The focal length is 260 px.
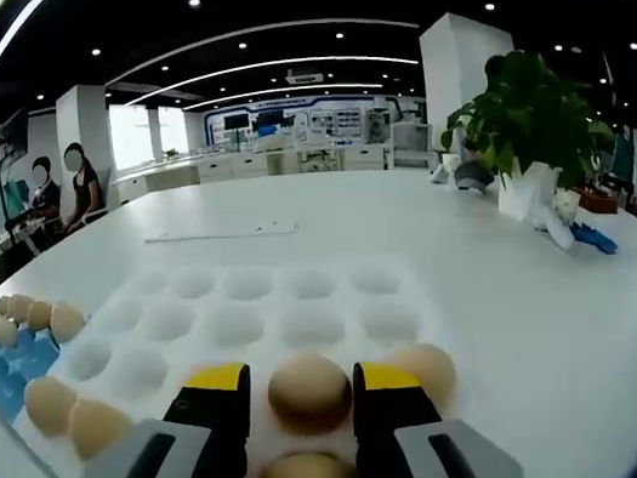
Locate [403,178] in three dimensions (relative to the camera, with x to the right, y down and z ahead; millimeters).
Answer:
(285, -200, 809)

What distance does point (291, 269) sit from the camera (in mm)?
235

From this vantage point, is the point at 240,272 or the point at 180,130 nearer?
the point at 240,272

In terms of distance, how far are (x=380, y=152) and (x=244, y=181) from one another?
6.480 feet

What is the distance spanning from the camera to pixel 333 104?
5.767 m

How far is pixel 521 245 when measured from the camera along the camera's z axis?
313 millimetres

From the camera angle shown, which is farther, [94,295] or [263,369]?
[94,295]

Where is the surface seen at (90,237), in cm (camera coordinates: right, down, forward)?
(-62.7, -1.0, 50.0)

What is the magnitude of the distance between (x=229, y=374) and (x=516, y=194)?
1.880 feet

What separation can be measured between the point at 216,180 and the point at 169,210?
220.5cm

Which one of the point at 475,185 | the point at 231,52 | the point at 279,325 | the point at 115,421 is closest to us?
the point at 115,421

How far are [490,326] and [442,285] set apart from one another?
0.250ft

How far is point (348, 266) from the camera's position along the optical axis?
9.26 inches

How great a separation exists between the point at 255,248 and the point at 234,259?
0.129 ft

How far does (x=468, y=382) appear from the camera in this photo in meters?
0.126

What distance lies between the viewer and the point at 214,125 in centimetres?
573.7

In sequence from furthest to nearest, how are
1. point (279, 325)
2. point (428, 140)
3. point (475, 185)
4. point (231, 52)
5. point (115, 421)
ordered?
point (231, 52) → point (428, 140) → point (475, 185) → point (279, 325) → point (115, 421)

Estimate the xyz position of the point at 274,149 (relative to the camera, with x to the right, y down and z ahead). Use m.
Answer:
(-0.474, -0.993, 2.700)

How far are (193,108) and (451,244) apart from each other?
7.472 m

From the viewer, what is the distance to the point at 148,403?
9.8 centimetres

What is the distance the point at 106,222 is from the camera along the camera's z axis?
2.016ft

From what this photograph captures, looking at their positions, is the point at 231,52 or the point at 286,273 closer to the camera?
the point at 286,273

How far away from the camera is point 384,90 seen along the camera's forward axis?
5.502m
